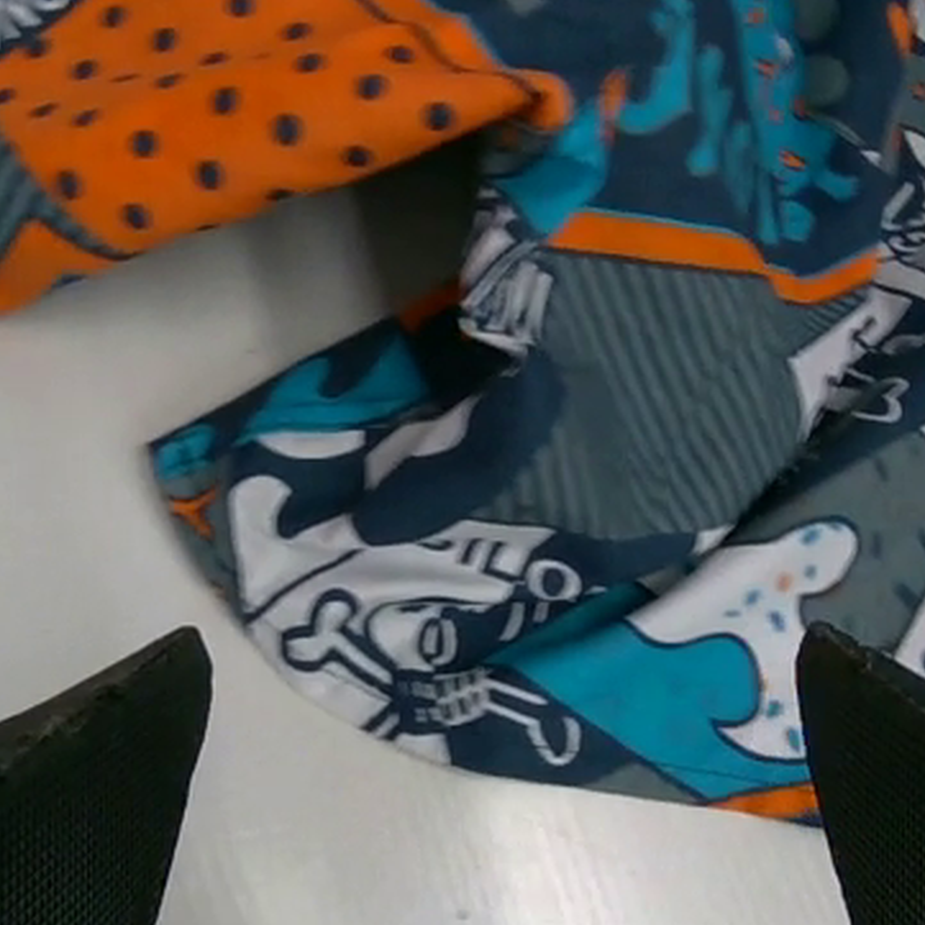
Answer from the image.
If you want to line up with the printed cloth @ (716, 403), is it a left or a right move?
right

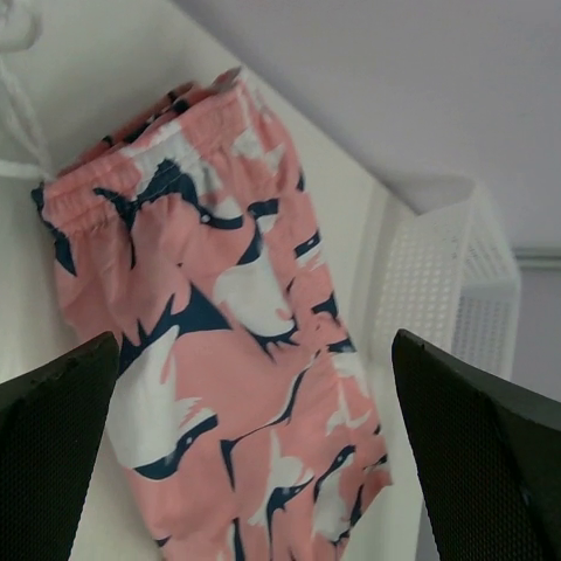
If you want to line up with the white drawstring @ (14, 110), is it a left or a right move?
left

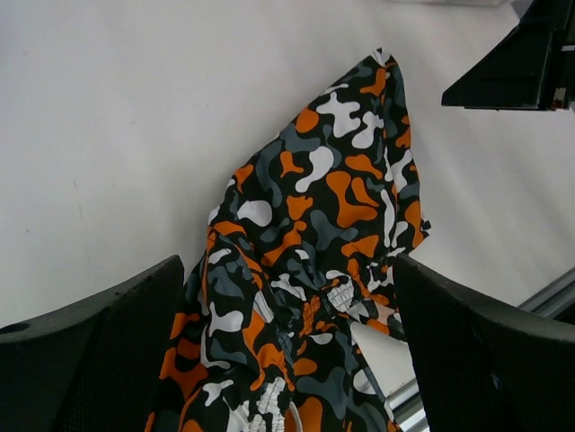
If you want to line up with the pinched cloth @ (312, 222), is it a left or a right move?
right

